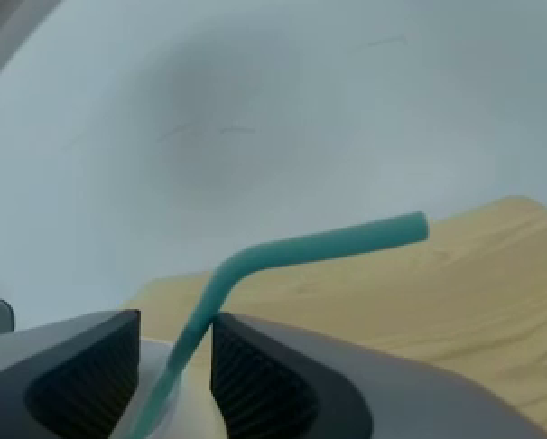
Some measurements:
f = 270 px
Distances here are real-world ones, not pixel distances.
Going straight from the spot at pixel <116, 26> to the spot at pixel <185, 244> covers 39.1 cm.
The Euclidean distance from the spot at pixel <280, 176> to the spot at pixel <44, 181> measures 50.2 cm.
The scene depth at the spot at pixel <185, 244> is 44.5 cm.
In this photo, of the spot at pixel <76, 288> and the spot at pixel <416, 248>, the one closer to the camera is the spot at pixel <416, 248>.
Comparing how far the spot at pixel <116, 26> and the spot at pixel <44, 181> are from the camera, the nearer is the spot at pixel <116, 26>.
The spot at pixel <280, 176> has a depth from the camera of 38.5 cm.
